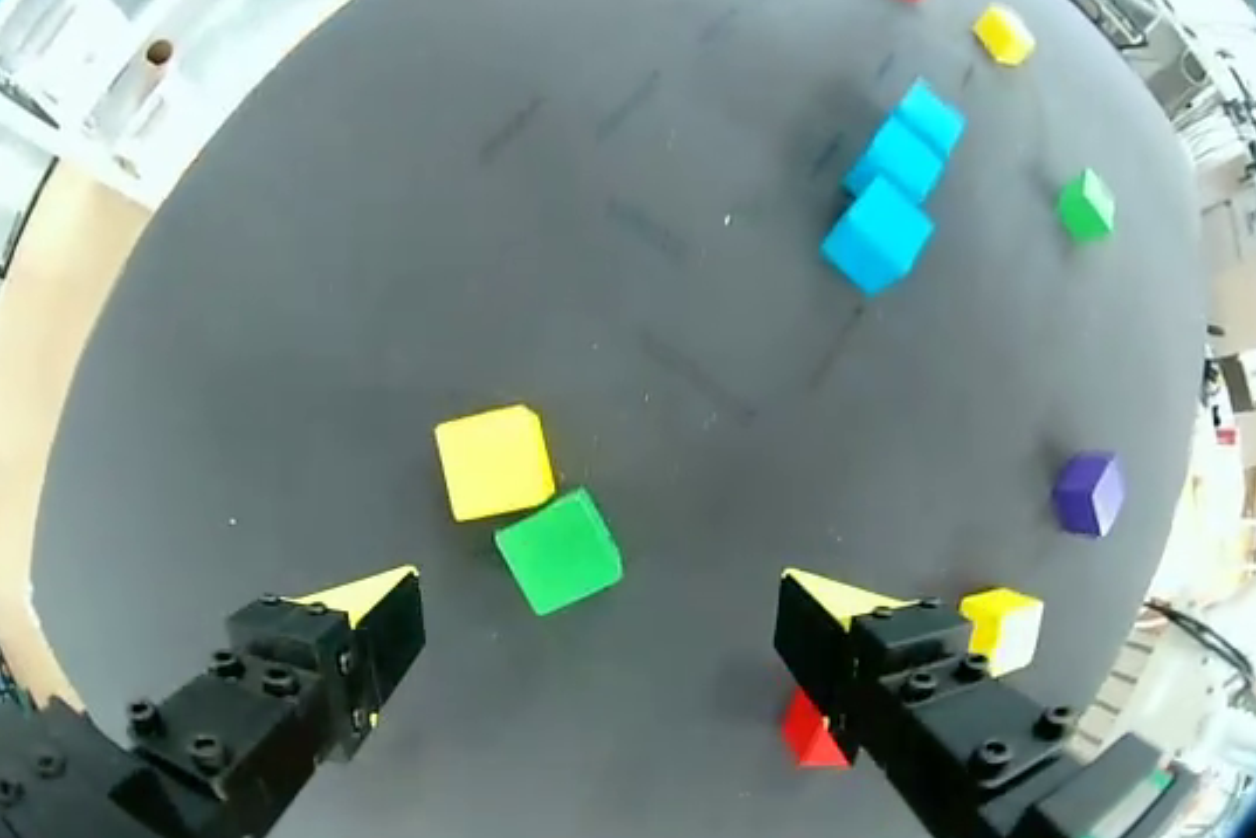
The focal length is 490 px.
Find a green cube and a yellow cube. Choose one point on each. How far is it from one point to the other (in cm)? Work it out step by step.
Green cube: at (562, 555), depth ≈ 14.4 cm
Yellow cube: at (494, 457), depth ≈ 14.8 cm
Gap in the image plane ≈ 3.6 cm
Depth gap = 14.8 - 14.4 = 0.4 cm
Total distance = √(gap in the image plane² + depth gap²) = √(3.6² + 0.4²) = 3.6 cm
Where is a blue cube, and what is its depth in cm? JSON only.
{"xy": [880, 235], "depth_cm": 15.0}
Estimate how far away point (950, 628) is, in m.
0.061
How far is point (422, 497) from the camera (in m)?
0.176
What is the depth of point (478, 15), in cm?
20.1
